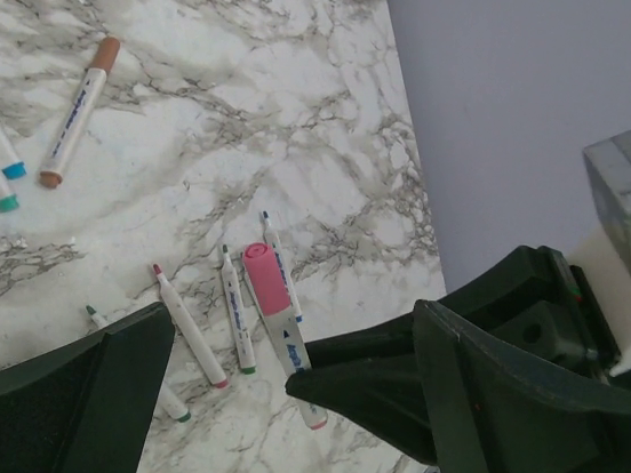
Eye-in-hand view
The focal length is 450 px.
Operator: In this photo, does pixel 134,305 lie less than 70 cm from the point the shot was taken from?
Robot: yes
Operator: In the actual world, pixel 233,299 is how far from pixel 256,337 (centimetres)? Leave out the unit.
Robot: 4.7
Operator: which one is more distant pixel 256,337 or pixel 572,97
Robot: pixel 572,97
Operator: Can you tell how far pixel 545,95 is from the camera (centimetres)? Leave out the unit.
Robot: 63.9
Operator: Measure the straight-line distance from pixel 109,456 to pixel 572,97. Report lengths in centimetres. Leave out the unit.
Robot: 70.0
Operator: How much farther from the viewer is pixel 233,299 than pixel 109,456 (centimetres)? Leave out the unit.
Robot: 27.6
Operator: Work out how far pixel 545,95 is from pixel 532,359. Report lengths in centimetres. Leave out the unit.
Robot: 65.4
Operator: Find the depth of pixel 532,359. Report lengths in centimetres. Leave out the unit.
Robot: 9.3
